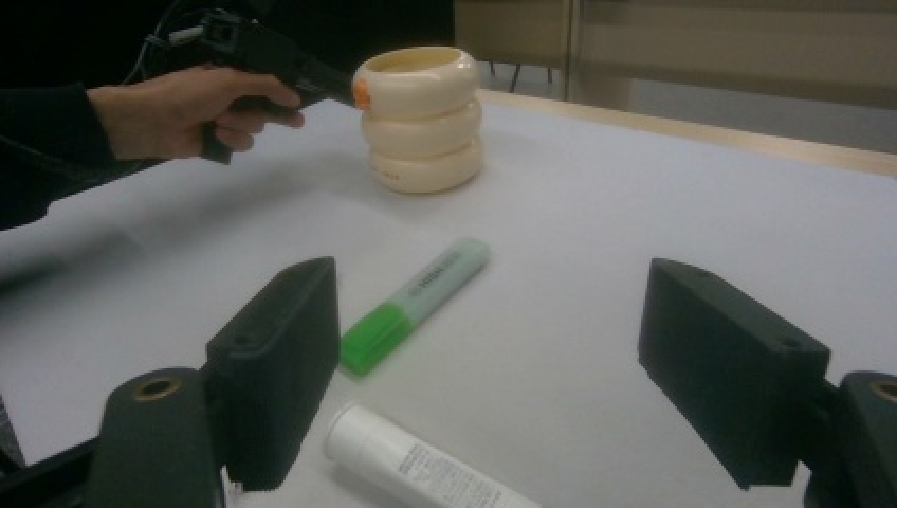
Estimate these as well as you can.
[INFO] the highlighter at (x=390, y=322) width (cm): 2.2
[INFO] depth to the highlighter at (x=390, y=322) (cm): 24.8
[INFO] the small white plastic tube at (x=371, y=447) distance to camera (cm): 18.0
